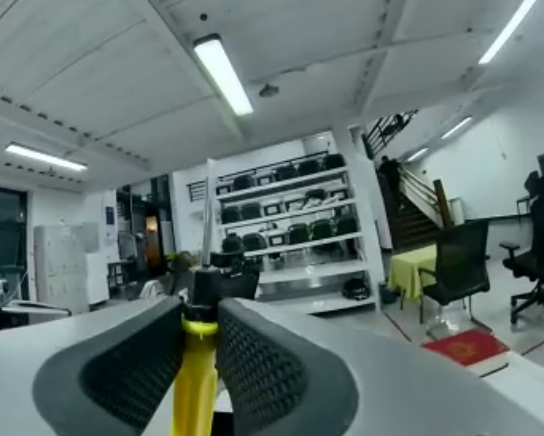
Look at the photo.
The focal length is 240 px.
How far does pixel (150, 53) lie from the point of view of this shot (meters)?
About 1.610 meters

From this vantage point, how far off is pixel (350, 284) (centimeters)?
About 334.9 centimeters

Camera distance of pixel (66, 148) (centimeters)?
About 264.0 centimeters

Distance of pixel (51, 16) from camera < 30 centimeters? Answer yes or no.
No

